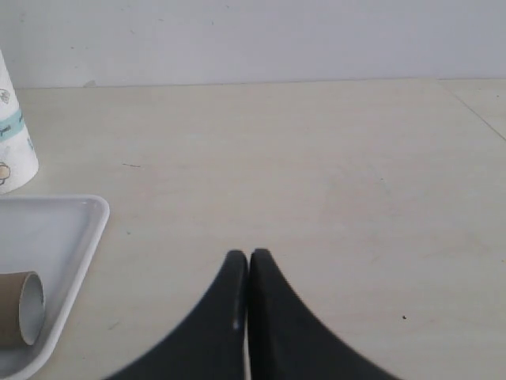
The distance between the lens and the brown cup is 26.7 centimetres.
